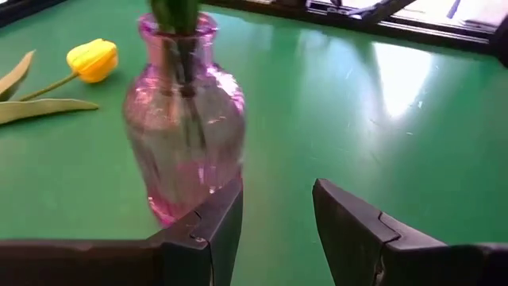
**Question:** Which way, and how far, should the hand shift sideways to be centered on the vase located at x=184, y=103? In centimetres, please.
**Answer:** left by 4.2

**Question:** Suppose you drive the end effector forward by 8.5 centimeters. Would you still come up short of the stem located at x=62, y=82? Write 1 for yes and 0 for no.
**Answer:** 1

**Question:** What lateral offset separates the stem located at x=62, y=82 from the gripper's fingertips? In centimetres, please.
**Answer:** left by 20.1

**Question:** Does pointing the jaws straight at the stem located at x=62, y=82 require an upward or a downward shift in the gripper camera image?
**Answer:** up

**Question:** In this camera frame, is the vase located at x=184, y=103 above or below where the gripper is pointing, i.e. should it move up or down?
**Answer:** up

